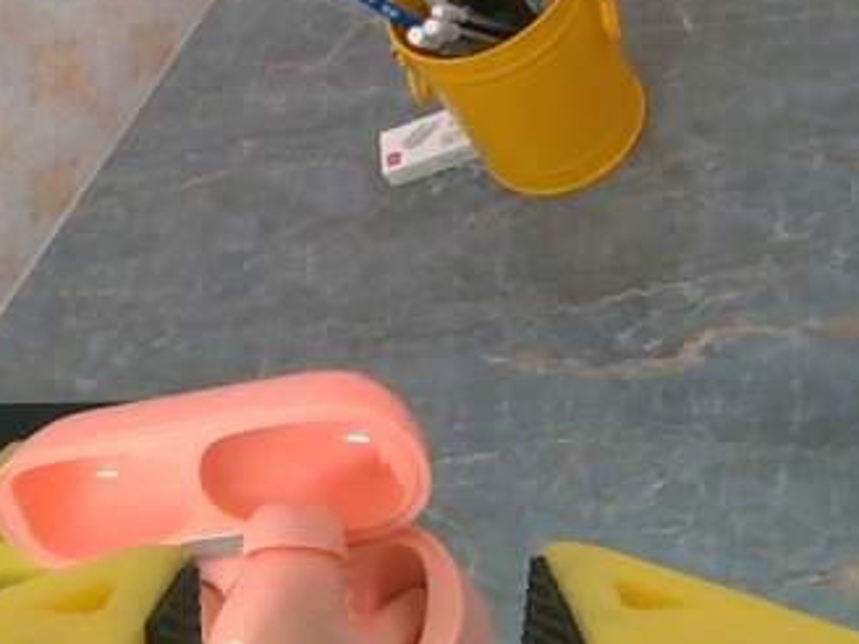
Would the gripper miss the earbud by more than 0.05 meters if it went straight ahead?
Nope.
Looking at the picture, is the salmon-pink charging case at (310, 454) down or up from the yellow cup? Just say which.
Down.
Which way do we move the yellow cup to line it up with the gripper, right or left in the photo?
Left.
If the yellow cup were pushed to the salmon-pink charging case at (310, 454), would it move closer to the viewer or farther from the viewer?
Closer.
